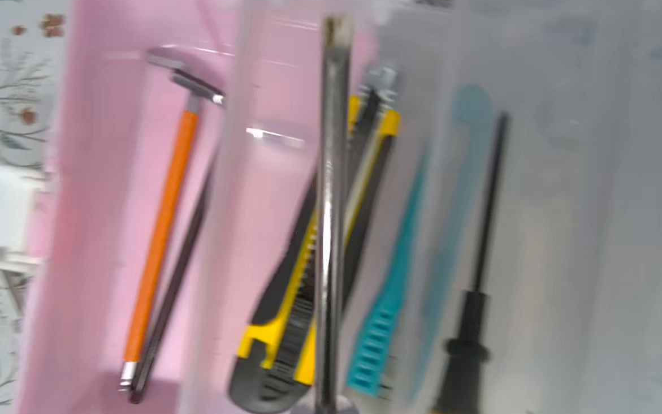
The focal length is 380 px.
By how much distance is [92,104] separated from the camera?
8.44 inches

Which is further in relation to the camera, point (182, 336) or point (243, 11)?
point (182, 336)

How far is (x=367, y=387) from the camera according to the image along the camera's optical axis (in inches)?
6.43

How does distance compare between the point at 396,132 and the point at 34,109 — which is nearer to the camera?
the point at 396,132

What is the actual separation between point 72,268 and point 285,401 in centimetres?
14.1

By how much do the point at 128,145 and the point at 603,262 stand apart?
1.082 ft

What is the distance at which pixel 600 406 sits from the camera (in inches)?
9.95

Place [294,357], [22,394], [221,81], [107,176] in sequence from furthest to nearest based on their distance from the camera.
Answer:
[221,81]
[107,176]
[22,394]
[294,357]

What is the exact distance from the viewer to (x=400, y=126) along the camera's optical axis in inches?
7.28

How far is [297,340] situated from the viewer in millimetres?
161

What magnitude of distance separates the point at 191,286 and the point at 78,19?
151mm

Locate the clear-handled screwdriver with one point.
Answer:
(332, 212)

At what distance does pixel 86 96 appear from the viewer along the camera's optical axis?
20.8 centimetres

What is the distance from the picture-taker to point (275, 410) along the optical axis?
0.16 m

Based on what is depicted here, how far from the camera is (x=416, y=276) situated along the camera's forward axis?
0.555 feet

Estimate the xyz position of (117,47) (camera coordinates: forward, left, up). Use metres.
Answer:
(0.232, 0.126, 0.087)

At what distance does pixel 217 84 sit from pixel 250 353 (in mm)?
176

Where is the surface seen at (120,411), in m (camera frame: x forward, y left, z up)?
(0.240, 0.141, -0.129)
